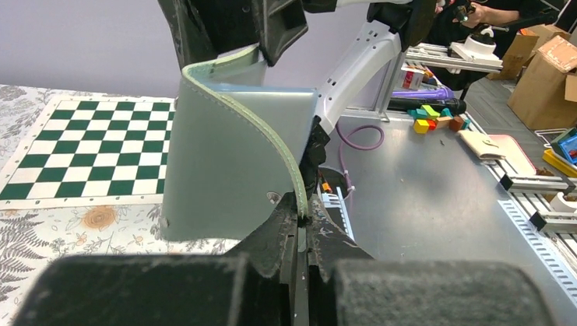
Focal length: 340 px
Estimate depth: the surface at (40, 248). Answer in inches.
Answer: 18.5
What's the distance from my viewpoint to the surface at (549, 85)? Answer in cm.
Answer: 257.5
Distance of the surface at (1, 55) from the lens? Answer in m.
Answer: 0.753
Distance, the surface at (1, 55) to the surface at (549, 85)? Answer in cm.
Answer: 331.6
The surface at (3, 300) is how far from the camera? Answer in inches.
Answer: 16.3
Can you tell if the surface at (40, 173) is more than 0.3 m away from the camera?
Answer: Yes.
